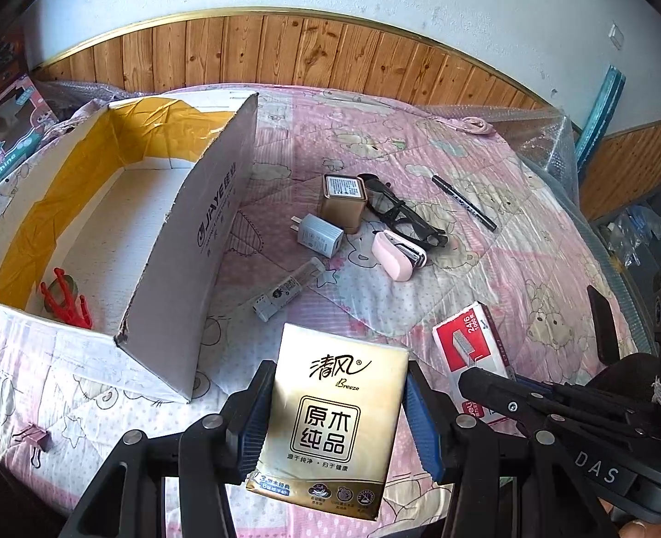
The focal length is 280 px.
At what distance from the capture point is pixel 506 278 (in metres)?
0.339

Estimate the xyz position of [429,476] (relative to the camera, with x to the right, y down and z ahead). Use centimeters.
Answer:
(8.1, 16.8, 17.5)

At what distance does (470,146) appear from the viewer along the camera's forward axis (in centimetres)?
62.4

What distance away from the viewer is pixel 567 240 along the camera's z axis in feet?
1.552

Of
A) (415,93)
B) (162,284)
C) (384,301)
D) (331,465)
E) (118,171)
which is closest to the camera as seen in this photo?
(331,465)

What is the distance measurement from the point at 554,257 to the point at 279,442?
55.4 cm

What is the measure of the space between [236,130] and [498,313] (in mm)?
349

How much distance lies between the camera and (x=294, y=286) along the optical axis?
0.863 ft

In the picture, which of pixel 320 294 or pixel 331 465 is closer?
pixel 331 465

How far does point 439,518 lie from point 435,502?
0.019m

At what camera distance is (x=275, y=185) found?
360 mm

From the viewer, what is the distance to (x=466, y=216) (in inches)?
15.92

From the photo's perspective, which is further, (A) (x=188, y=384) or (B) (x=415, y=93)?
(B) (x=415, y=93)

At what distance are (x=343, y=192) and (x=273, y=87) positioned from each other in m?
0.492

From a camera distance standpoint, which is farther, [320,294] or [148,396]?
[320,294]

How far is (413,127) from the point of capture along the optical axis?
1.975ft

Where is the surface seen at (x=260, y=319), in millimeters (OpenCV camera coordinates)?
(-62, 44, 241)

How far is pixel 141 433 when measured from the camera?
0.063m

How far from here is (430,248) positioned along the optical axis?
0.320 m

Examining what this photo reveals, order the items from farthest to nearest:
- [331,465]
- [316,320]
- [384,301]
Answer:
[384,301], [316,320], [331,465]

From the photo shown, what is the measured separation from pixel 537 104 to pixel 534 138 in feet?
0.433

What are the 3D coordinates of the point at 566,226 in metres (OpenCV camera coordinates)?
(0.578, -0.122, 0.510)

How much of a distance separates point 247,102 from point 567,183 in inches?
39.83
